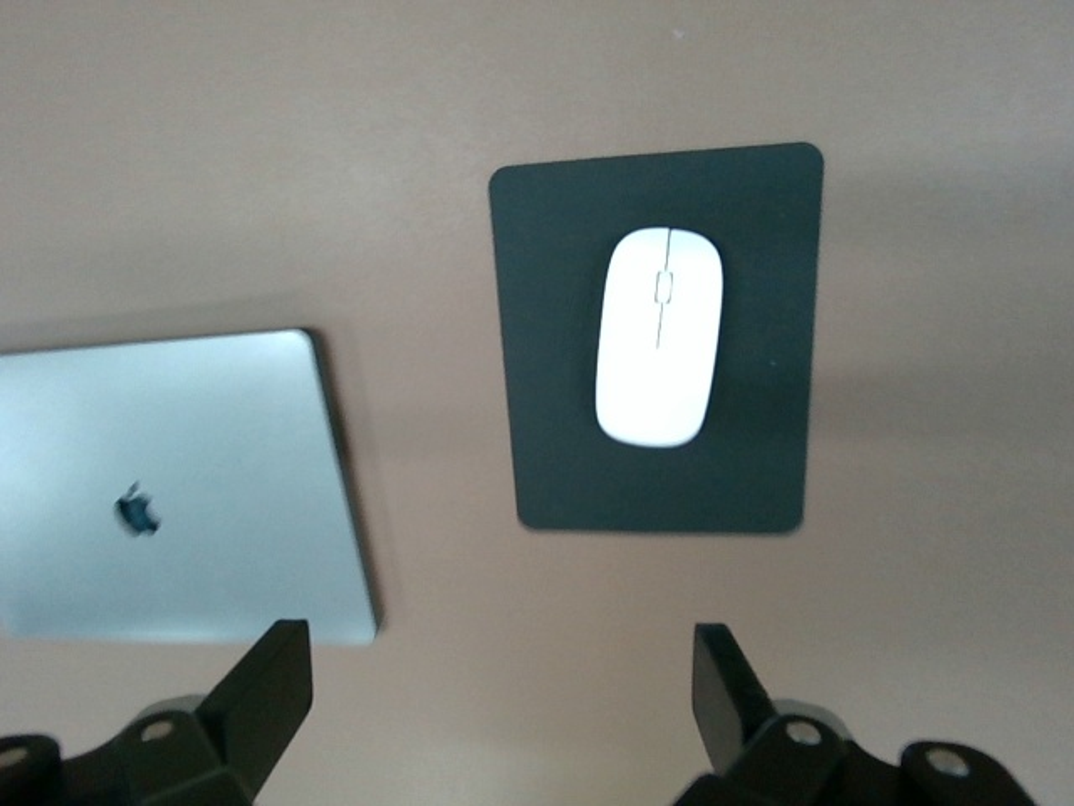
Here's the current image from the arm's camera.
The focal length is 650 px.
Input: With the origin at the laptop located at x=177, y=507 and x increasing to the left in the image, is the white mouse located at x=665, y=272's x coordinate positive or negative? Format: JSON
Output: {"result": "negative"}
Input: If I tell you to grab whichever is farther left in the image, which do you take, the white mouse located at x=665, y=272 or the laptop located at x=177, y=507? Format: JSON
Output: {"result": "the laptop"}
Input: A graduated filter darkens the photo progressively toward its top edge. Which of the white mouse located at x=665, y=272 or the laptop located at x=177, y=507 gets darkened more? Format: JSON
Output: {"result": "the white mouse"}
